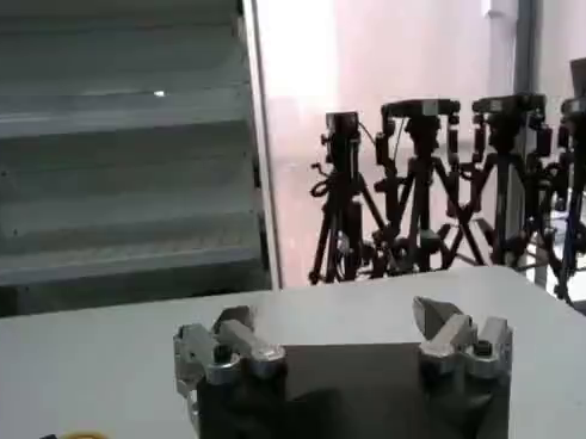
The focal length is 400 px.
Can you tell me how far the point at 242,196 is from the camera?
1405mm

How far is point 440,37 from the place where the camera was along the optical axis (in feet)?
5.096

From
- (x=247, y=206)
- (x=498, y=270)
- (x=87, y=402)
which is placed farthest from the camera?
(x=247, y=206)

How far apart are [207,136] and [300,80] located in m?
0.425

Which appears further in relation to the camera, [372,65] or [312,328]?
[372,65]

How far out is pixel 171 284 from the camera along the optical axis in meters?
1.439

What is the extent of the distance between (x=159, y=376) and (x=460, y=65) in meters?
1.625

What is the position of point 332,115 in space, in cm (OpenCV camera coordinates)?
(11.3, -29.4, 111.5)

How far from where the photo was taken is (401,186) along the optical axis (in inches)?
46.86

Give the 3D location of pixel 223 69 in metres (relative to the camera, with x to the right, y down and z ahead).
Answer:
(-0.227, -0.497, 1.350)

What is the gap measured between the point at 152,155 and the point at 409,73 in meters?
1.036

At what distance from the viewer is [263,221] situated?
3.111 ft

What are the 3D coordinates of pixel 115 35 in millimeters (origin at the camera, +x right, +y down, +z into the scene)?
(-564, -588, 1324)

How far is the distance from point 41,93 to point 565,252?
1.787m

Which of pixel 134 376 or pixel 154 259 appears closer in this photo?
pixel 134 376

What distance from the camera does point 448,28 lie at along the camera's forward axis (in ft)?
5.075

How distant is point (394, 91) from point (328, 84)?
0.903 feet

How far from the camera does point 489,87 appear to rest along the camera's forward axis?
63.01 inches

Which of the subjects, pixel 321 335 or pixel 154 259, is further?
pixel 154 259

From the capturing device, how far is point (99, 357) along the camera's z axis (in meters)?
0.490

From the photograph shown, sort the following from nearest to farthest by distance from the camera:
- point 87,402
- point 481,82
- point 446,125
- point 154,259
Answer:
1. point 87,402
2. point 154,259
3. point 446,125
4. point 481,82

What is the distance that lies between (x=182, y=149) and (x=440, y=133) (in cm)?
88.8

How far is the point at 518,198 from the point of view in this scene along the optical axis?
1.229 m
